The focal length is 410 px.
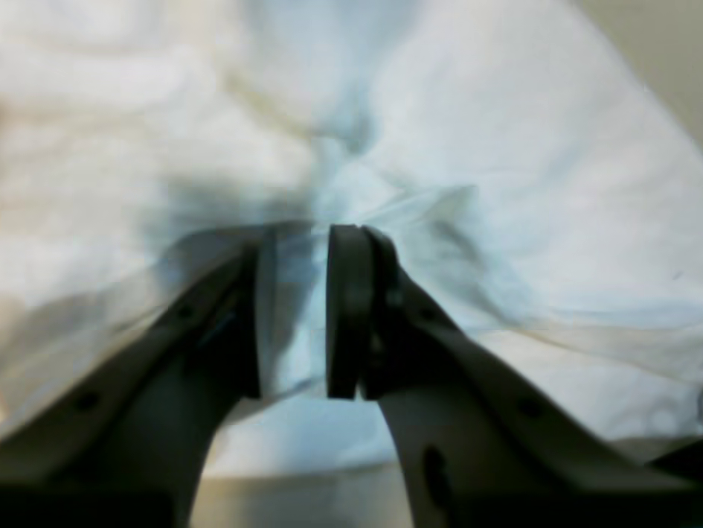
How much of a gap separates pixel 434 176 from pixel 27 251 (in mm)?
132

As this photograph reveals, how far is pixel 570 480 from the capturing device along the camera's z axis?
0.05 meters

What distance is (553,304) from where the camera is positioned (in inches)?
8.34

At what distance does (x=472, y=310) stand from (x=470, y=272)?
0.02 metres

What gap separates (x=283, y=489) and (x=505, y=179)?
0.16 meters

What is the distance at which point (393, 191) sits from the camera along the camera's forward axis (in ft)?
0.49

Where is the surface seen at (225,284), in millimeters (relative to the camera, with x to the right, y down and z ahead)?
(-30, 5, 93)

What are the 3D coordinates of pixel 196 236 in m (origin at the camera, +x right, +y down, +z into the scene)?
(-0.048, -0.009, 0.122)

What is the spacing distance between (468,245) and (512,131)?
4.8cm

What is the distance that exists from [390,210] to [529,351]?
0.12 meters

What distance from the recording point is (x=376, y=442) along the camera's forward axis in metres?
0.19

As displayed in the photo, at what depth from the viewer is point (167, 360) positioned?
0.227 ft

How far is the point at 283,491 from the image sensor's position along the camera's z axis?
0.562ft

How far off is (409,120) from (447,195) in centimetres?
3.3

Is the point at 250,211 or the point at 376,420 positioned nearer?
the point at 250,211

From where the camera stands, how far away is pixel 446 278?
0.566 feet

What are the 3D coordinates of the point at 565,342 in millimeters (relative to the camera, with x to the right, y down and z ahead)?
(116, 43, 230)

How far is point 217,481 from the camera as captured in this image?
0.15 meters

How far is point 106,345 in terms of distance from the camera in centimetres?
11.6
